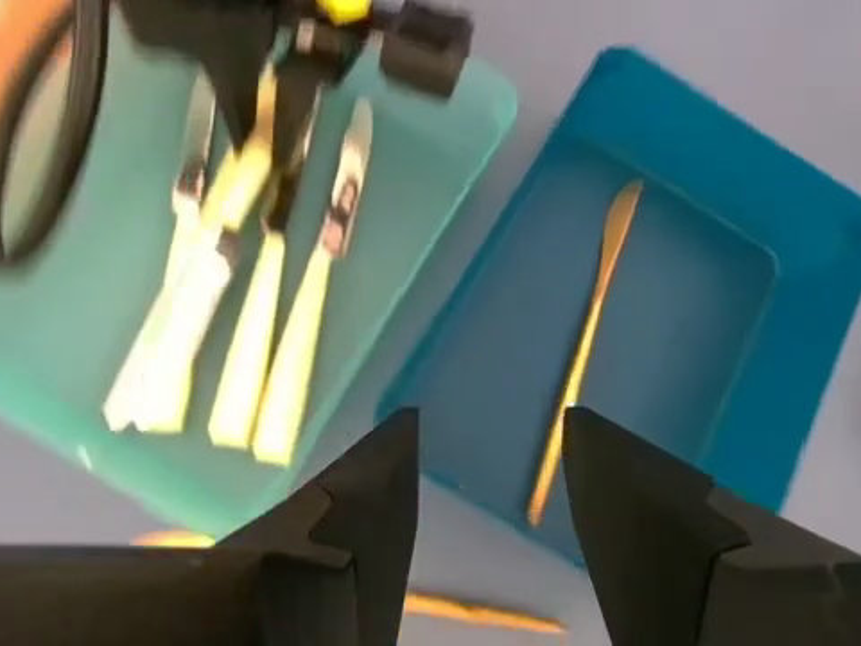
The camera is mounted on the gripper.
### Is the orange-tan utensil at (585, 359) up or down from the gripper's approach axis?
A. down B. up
A.

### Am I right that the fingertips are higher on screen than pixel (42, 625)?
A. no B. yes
B.

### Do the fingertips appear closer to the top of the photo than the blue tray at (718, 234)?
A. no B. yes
A.

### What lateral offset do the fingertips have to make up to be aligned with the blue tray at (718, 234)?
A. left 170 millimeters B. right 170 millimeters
B.

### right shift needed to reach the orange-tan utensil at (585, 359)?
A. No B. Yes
B.

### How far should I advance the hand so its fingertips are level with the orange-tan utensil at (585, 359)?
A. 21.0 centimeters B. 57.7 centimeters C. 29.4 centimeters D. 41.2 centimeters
A.

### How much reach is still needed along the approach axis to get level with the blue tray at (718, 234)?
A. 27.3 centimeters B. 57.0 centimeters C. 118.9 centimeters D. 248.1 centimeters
A.

